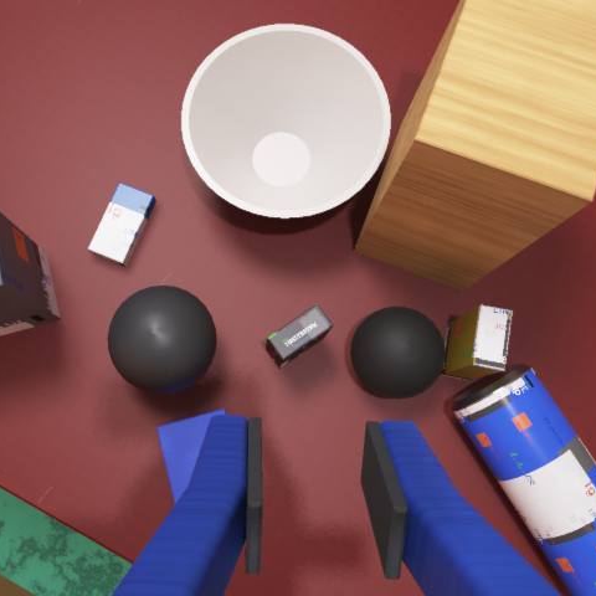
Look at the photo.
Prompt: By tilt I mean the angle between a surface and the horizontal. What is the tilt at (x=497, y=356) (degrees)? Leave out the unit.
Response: 0

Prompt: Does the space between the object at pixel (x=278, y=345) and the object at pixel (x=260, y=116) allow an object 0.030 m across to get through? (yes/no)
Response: Yes.

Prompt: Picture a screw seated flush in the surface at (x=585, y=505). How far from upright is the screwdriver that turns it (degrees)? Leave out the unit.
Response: 1

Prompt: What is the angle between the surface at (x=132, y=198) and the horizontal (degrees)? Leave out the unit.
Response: 0

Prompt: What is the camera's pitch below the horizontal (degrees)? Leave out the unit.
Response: 78

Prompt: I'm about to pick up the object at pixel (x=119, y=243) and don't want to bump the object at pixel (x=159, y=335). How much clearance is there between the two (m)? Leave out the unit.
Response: 0.032

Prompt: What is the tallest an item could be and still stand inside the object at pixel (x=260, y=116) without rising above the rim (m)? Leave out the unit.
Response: 0.062

